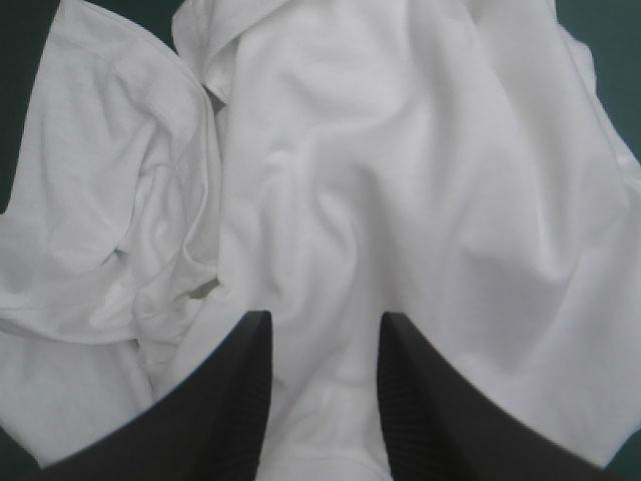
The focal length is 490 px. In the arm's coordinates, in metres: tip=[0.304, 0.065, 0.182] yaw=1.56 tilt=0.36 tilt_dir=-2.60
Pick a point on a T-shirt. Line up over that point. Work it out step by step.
T-shirt: pixel (402, 180)
Where the gripper would land: (363, 279)
Gap right in the image: about 0.016 m
Gap up in the image: about 0.043 m
Image right, in the arm's axes = (cos(yaw), sin(yaw)) = (cos(1.56), sin(1.56)) = (0.011, 1.000)
Image up, in the arm's axes = (-sin(yaw), cos(yaw)) = (-1.000, 0.011)
Move = gap right * image right + gap up * image up = 0.016 * (0.011, 1.000) + 0.043 * (-1.000, 0.011) = (-0.043, 0.016) m
Target = tip + move = (0.304, 0.065) + (-0.043, 0.016) = (0.261, 0.081) m
Length of the move = sqrt((-0.043)^2 + 0.016^2) = 0.046 m
Lined up already (within 0.02 m)? 0.046 >= 0.02, so no
